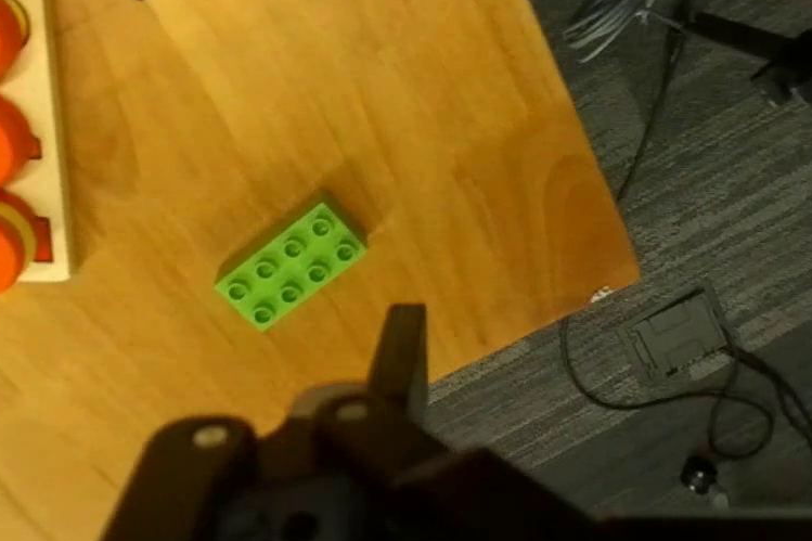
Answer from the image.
[INFO] the wooden block seen at [42, 92] z-depth: 31.6cm
[INFO] the green toy brick seen at [291, 267] estimated length: 6.5cm
[INFO] the wooden block seen at [42, 92] → the worktop seen at [467, 106] length: 17.4cm
[INFO] gripper opening for the green toy brick seen at [291, 267]: 3.3cm
